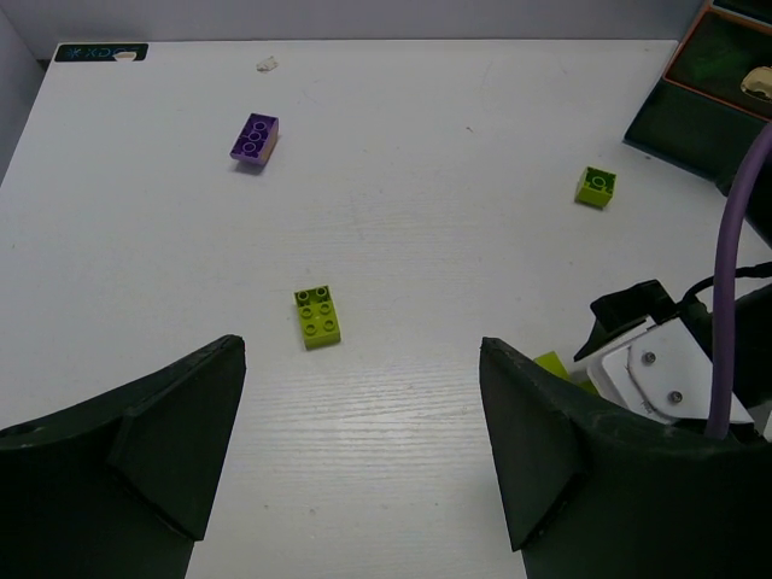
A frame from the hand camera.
Using column numbers that increase to the right, is the column of the lime lego at pixel (320, 315) the bigger number compared with the small green lego at pixel (594, 186)?
No
In the camera's view, should the gripper head right or left to get from the small green lego at pixel (594, 186) to the purple lego at pixel (255, 136)?
Left
If you spun the picture half a turn, which of the lime lego at pixel (320, 315) or the small green lego at pixel (594, 186) would sit higher in the frame?
The lime lego
If the items were numbered upward starting from the bottom of the picture, which of the small green lego at pixel (594, 186) or the lime lego at pixel (320, 315) gets the smaller number?
The lime lego
